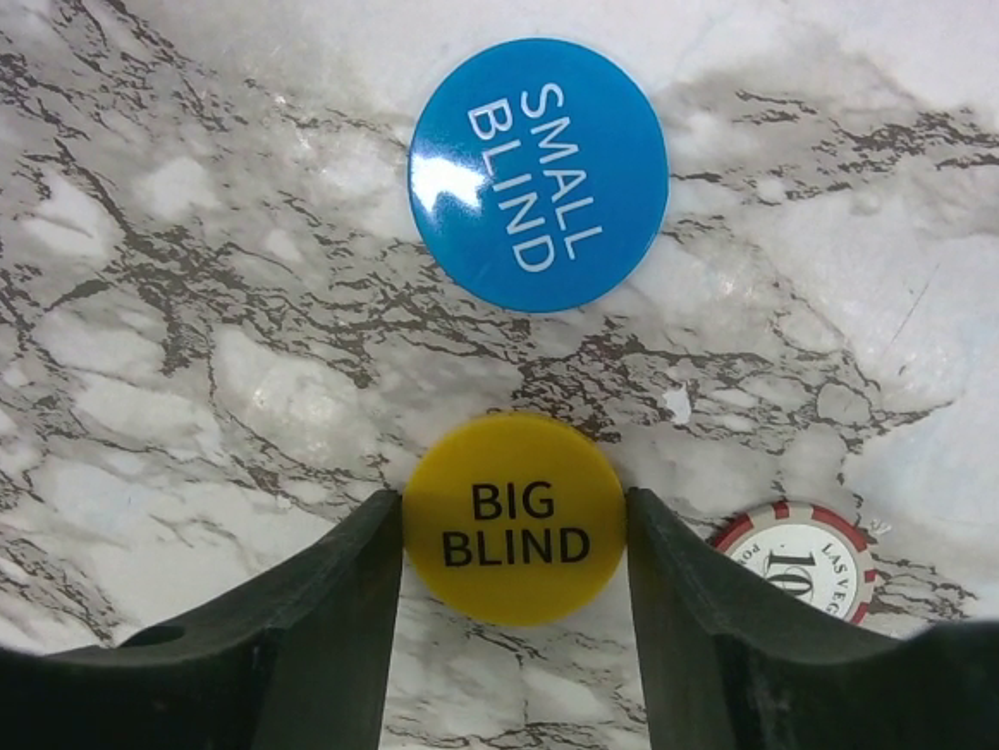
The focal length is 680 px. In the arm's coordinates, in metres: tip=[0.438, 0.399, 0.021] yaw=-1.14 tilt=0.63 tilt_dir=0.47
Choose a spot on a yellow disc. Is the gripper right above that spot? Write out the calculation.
Yellow disc: at (514, 503)
Spot straight below the gripper: (517, 505)
Error right in the picture ≈ 0.000 m
Error up in the picture ≈ 0.002 m
Picture right, in the arm's axes = (cos(yaw), sin(yaw)) = (cos(-1.14), sin(-1.14)) = (0.418, -0.909)
Picture up, in the arm's axes = (-sin(yaw), cos(yaw)) = (0.909, 0.418)
Move = error right × picture right + error up × picture up = 0.000 × (0.418, -0.909) + 0.002 × (0.909, 0.418) = (0.002, 0.001) m
Target = tip + move = (0.438, 0.399) + (0.002, 0.001) = (0.440, 0.400) m
Length of the move = √(0.002² + 0.001²) = 0.002 m
Lined up (within 0.02 m)? 0.002 < 0.02, so yes
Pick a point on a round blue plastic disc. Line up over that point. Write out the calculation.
Round blue plastic disc: at (537, 150)
Spot straight below the gripper: (517, 505)
Error right in the picture ≈ 0.006 m
Error up in the picture ≈ 0.072 m
Picture right, in the arm's axes = (cos(yaw), sin(yaw)) = (cos(-1.14), sin(-1.14)) = (0.418, -0.909)
Picture up, in the arm's axes = (-sin(yaw), cos(yaw)) = (0.909, 0.418)
Move = error right × picture right + error up × picture up = 0.006 × (0.418, -0.909) + 0.072 × (0.909, 0.418) = (0.068, 0.025) m
Target = tip + move = (0.438, 0.399) + (0.068, 0.025) = (0.506, 0.424) m
Length of the move = √(0.068² + 0.025²) = 0.072 m
Lined up already (within 0.02 m)? 0.072 ≥ 0.02, so no
